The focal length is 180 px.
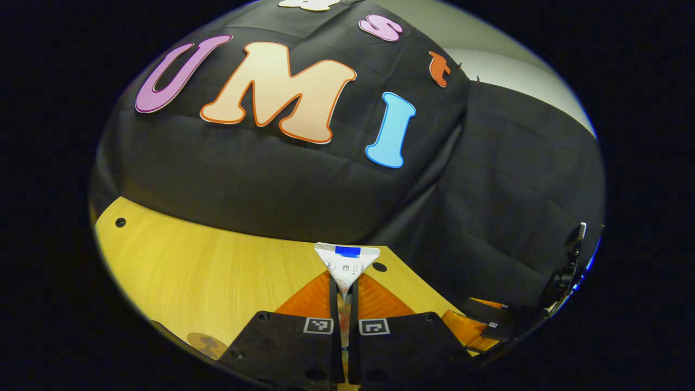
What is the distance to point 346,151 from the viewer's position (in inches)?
18.72

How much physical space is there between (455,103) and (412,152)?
43.7 cm

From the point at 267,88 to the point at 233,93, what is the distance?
0.09 m

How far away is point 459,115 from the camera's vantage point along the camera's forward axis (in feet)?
2.04

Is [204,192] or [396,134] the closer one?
[204,192]

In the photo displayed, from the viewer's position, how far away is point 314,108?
0.39m

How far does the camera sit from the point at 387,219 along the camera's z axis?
662 mm

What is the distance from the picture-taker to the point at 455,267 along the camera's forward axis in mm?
563

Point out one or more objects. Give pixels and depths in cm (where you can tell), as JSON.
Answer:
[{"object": "coaster", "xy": [206, 342]}, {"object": "white toothpaste tube", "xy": [347, 261], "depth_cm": 12.0}]

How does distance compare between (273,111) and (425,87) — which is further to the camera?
(425,87)

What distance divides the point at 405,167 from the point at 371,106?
0.27m

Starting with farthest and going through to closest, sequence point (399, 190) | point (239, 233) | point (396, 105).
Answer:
point (399, 190) → point (396, 105) → point (239, 233)

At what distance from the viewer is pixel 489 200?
53.2cm

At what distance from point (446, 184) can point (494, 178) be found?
23.5 cm

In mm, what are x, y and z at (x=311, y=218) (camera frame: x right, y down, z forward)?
(-109, 62, 516)

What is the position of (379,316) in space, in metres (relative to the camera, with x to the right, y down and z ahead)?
(0.017, 0.072, 0.074)

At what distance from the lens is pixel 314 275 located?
39.2cm

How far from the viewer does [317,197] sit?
1.624 ft
